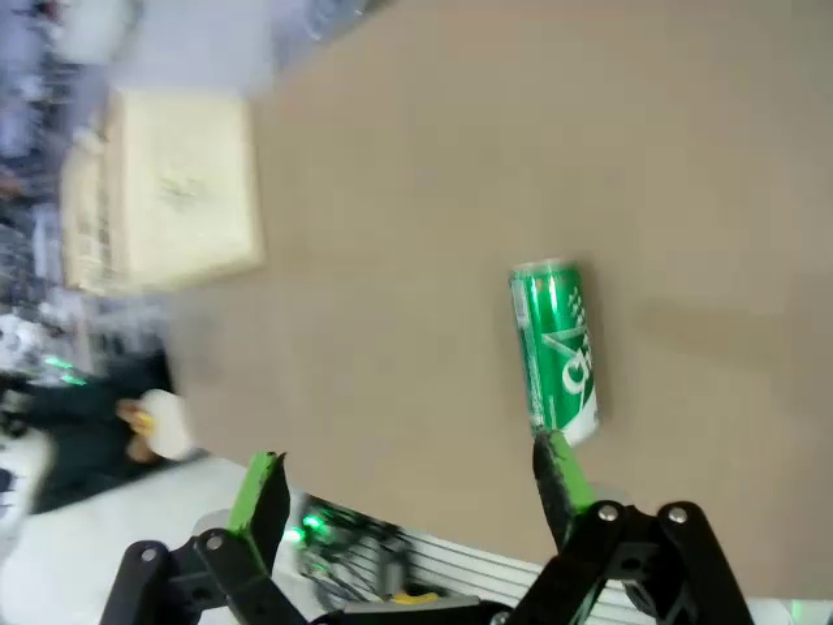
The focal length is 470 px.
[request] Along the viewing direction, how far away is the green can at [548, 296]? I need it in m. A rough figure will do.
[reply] 0.31 m
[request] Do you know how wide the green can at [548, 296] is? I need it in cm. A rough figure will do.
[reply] 5 cm
